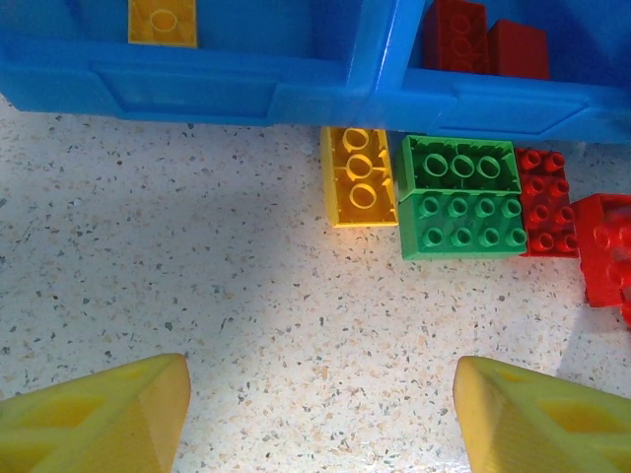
Question: In a right-to-left scan of the image, is the flat red plate at <547, 203> met before or after the midpoint?
Answer: before

Question: Going by the picture, should the flat red plate at <547, 203> be shifted right or left to make it more off-centre?
Answer: right

